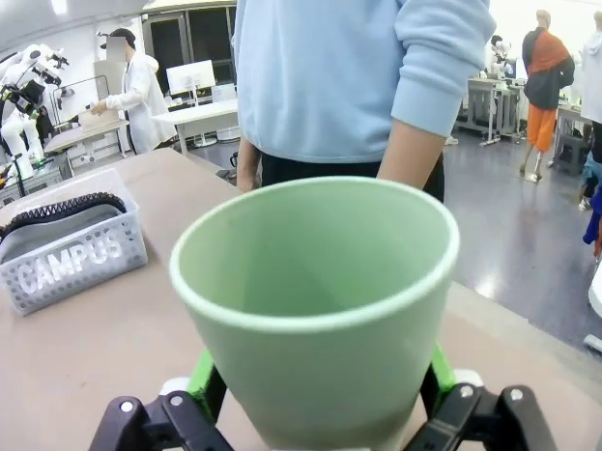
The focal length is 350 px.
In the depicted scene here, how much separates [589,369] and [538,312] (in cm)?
42.1

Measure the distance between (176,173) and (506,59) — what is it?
16.175 ft

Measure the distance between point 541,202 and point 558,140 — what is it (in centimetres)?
149.1

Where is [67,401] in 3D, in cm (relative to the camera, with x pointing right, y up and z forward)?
(-19.8, -14.7, 21.9)

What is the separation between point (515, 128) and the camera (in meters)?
4.238

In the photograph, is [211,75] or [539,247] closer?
[539,247]

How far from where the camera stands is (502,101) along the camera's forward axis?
400.6 centimetres

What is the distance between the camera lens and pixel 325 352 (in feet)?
0.212

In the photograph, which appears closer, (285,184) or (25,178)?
(285,184)

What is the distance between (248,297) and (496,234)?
2.300 m

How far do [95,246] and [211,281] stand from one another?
1.087 feet

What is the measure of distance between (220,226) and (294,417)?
6.5 cm

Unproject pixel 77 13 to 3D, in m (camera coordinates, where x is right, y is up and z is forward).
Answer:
(-3.493, 3.353, 3.907)

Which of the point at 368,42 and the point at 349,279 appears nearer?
the point at 349,279

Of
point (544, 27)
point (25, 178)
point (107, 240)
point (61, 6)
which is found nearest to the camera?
point (107, 240)

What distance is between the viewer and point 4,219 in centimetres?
67.0

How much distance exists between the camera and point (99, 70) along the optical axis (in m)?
4.798

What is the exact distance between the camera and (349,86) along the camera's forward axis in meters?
0.425

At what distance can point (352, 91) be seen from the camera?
427 millimetres

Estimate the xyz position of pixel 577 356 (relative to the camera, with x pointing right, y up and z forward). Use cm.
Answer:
(113.7, -53.2, 102.9)

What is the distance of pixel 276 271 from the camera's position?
0.133 m

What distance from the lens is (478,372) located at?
0.220 m

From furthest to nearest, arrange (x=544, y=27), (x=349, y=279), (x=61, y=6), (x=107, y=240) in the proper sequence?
(x=61, y=6) > (x=544, y=27) > (x=107, y=240) > (x=349, y=279)
